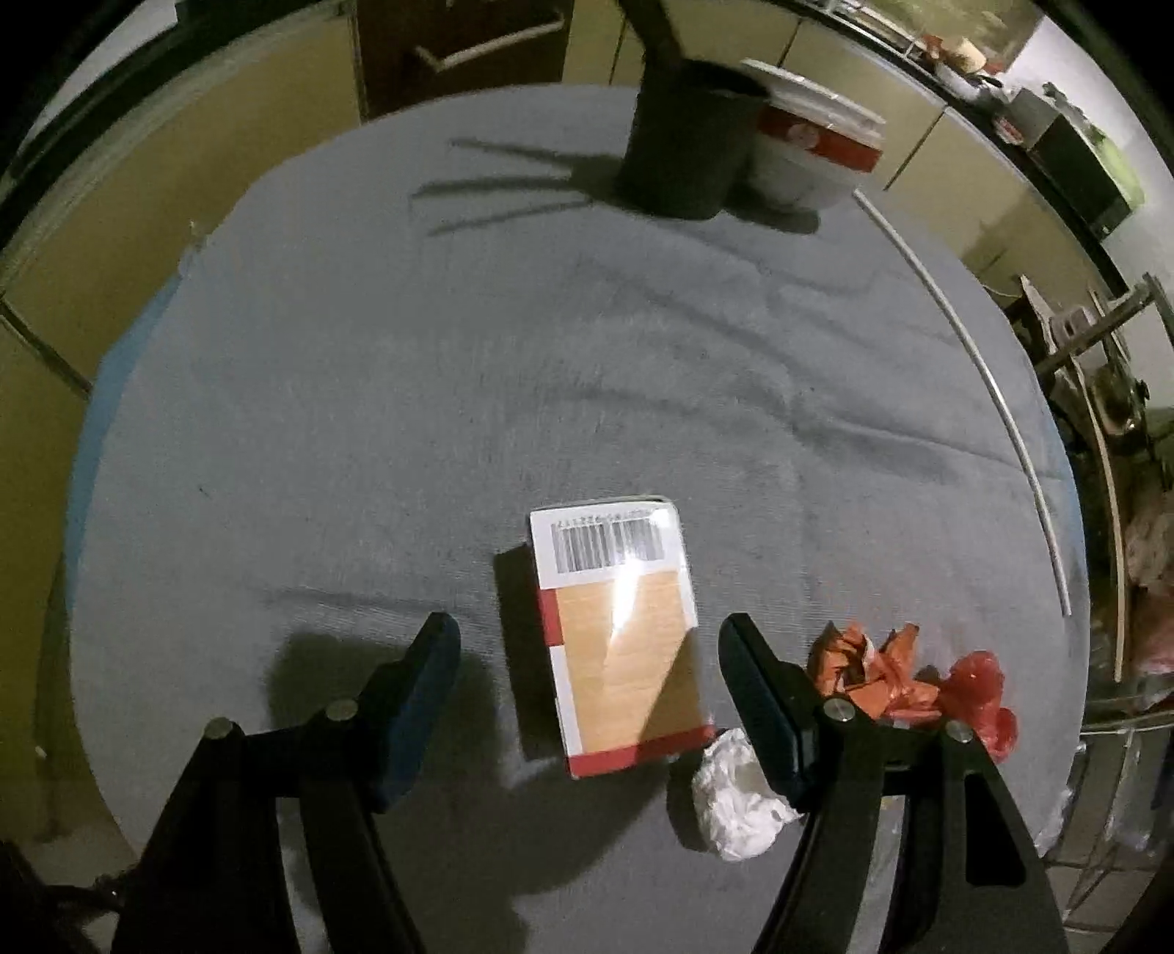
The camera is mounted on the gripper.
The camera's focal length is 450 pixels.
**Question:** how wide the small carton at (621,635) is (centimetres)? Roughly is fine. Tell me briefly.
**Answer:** The small carton at (621,635) has a width of 5 centimetres.

